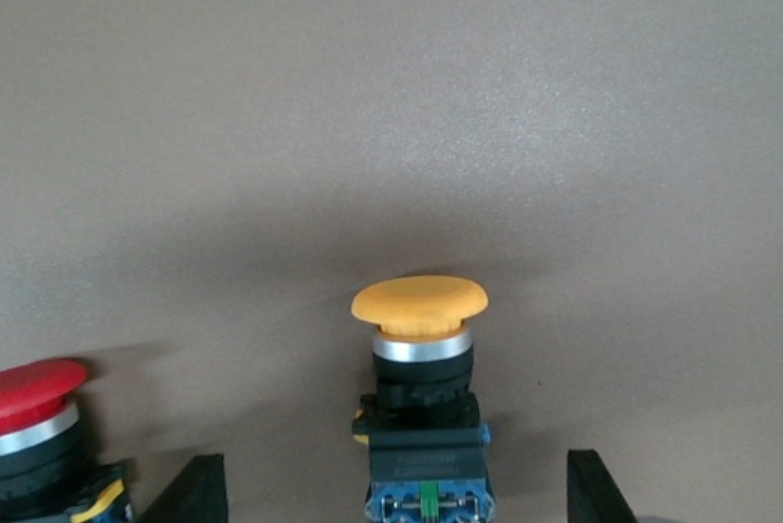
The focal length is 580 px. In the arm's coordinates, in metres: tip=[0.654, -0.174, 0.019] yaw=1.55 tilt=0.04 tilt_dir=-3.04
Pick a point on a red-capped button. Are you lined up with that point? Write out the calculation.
Red-capped button: pixel (14, 399)
Where the gripper would land: (397, 457)
Offset right in the image ≈ -0.110 m
Offset up in the image ≈ 0.018 m
Image right, in the arm's axes = (cos(yaw), sin(yaw)) = (cos(1.55), sin(1.55)) = (0.021, 1.000)
Image up, in the arm's axes = (-sin(yaw), cos(yaw)) = (-1.000, 0.021)
Move = offset right × image right + offset up × image up = -0.110 × (0.021, 1.000) + 0.018 × (-1.000, 0.021) = (-0.020, -0.110) m
Goal = tip + move = (0.654, -0.174) + (-0.020, -0.110) = (0.634, -0.284) m
Length of the move = √((-0.020)² + (-0.110)²) = 0.112 m
Lined up (within 0.02 m)? 0.112 ≥ 0.02, so no
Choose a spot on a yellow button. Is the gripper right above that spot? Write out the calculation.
Yellow button: pixel (412, 307)
Where the gripper would land: (397, 457)
Offset right in the image ≈ 0.005 m
Offset up in the image ≈ 0.043 m
Image right, in the arm's axes = (cos(yaw), sin(yaw)) = (cos(1.55), sin(1.55)) = (0.021, 1.000)
Image up, in the arm's axes = (-sin(yaw), cos(yaw)) = (-1.000, 0.021)
Move = offset right × image right + offset up × image up = 0.005 × (0.021, 1.000) + 0.043 × (-1.000, 0.021) = (-0.043, 0.006) m
Goal = tip + move = (0.654, -0.174) + (-0.043, 0.006) = (0.611, -0.168) m
Length of the move = √((-0.043)² + 0.006²) = 0.043 m
Lined up (within 0.02 m)? 0.043 ≥ 0.02, so no
